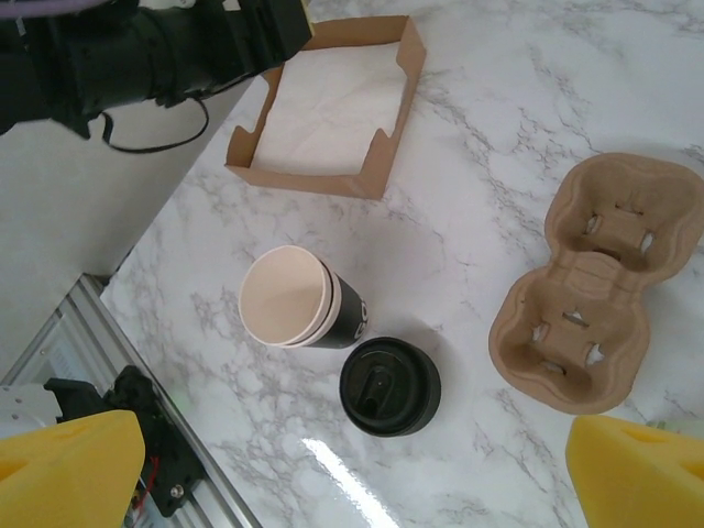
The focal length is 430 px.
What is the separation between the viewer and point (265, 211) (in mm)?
573

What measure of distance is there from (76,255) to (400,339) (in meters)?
0.55

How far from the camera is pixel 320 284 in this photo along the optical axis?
0.36m

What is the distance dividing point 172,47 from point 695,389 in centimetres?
45.5

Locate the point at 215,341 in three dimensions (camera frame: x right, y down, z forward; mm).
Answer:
(-172, 93, 546)

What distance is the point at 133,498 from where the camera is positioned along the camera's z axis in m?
0.51

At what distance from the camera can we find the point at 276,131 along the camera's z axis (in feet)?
1.93

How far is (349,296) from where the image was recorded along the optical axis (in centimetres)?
40.5

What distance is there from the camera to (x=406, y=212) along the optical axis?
1.583 feet

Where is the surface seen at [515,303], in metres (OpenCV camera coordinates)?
(0.136, 0.030, 0.360)

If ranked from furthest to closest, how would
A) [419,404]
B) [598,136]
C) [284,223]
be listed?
[284,223] > [598,136] > [419,404]

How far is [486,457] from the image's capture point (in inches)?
14.84

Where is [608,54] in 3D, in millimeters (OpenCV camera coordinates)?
(262, -217, 436)

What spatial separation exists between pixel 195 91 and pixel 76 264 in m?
0.50

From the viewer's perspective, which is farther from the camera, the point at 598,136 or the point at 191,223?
the point at 191,223

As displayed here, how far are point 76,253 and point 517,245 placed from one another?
2.129 ft

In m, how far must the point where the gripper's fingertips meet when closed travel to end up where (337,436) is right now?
0.37

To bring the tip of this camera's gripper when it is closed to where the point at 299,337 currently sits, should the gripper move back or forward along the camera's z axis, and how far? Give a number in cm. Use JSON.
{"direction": "forward", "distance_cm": 25.5}

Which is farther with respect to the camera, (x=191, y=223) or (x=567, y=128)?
(x=191, y=223)

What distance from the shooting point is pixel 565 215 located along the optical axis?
36.5 centimetres

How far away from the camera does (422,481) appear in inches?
15.49

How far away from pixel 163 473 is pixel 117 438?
1.638 ft

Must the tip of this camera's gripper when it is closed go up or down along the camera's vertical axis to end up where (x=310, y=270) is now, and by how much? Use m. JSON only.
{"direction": "up", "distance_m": 0.034}

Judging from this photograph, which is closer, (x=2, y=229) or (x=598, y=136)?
(x=598, y=136)

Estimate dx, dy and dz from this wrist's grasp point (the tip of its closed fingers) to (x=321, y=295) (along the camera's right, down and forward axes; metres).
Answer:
(-0.025, -0.013, 0.266)

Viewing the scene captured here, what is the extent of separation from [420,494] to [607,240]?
28.3 cm

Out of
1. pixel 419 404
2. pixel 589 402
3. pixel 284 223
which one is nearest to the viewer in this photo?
pixel 589 402
